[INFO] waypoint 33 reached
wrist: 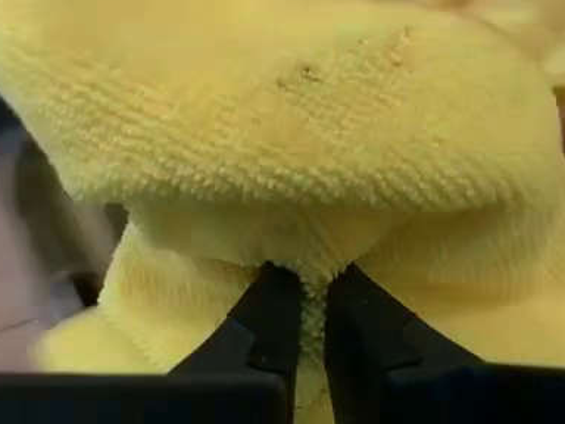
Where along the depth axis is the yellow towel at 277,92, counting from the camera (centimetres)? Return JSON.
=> {"estimate_cm": 8.7}
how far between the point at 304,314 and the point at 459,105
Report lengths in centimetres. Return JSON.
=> {"estimate_cm": 4.9}
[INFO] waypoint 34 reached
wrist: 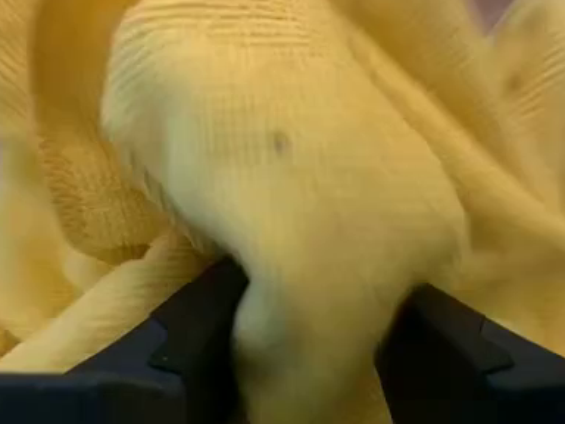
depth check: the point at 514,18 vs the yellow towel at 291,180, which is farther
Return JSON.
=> {"estimate": "point at 514,18"}
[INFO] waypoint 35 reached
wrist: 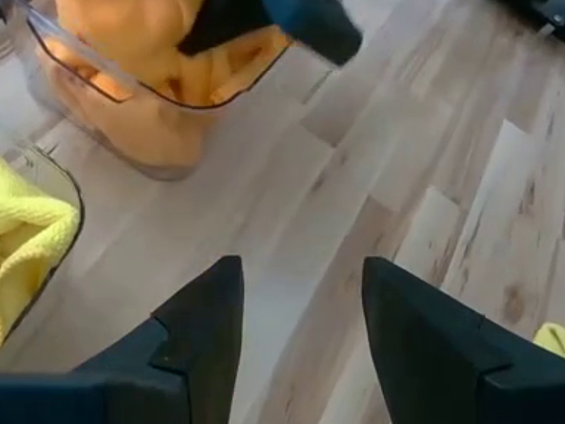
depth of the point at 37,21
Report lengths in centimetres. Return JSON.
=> {"estimate_cm": 25.9}
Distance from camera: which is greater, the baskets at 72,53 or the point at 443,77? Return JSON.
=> {"estimate": "point at 443,77"}
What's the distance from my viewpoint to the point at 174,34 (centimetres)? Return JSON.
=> {"estimate_cm": 28.5}
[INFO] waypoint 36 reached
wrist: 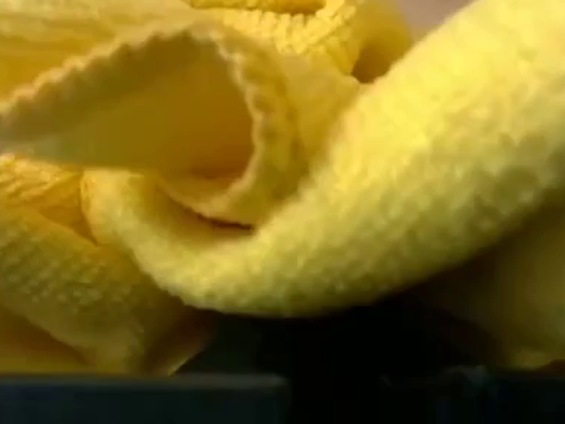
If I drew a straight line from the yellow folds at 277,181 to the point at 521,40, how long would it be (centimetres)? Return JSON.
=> {"estimate_cm": 3.5}
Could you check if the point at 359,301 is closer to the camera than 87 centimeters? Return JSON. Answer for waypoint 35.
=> {"estimate": true}
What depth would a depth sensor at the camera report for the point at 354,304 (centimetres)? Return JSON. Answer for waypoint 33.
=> {"estimate_cm": 8.0}
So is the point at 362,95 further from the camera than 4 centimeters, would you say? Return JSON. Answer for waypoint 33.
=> {"estimate": true}
